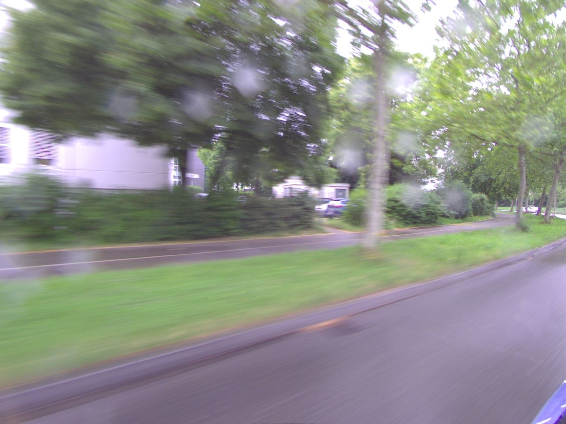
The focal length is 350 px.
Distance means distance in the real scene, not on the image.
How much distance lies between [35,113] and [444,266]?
41.8 ft

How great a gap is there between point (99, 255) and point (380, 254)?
23.1ft

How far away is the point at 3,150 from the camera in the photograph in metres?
18.7

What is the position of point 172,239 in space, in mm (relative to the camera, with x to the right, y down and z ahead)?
(-3714, 893, 12006)

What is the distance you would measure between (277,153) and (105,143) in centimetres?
1051

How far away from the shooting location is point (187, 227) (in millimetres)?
12730

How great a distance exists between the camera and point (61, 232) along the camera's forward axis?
10702 millimetres

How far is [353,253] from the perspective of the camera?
346 inches

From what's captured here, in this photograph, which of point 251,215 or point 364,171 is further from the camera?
point 364,171

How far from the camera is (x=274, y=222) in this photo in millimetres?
16009

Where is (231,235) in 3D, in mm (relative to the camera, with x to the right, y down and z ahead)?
(-2040, 880, 14057)

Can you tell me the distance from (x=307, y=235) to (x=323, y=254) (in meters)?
6.29

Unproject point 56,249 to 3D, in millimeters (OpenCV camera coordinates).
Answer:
(-6130, 981, 9733)

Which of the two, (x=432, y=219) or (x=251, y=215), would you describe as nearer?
(x=251, y=215)

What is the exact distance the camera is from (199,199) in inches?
528

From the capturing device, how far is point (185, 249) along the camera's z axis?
10.4 m

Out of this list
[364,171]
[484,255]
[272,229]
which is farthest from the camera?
[364,171]

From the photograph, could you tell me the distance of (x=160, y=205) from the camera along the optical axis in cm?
1213

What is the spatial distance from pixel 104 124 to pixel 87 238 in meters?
3.50

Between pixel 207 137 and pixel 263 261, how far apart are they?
19.1ft

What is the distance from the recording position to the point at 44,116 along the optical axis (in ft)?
41.0

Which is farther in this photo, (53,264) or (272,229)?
(272,229)

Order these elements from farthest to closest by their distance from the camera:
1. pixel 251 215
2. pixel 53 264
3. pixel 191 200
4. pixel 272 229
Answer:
pixel 272 229
pixel 251 215
pixel 191 200
pixel 53 264
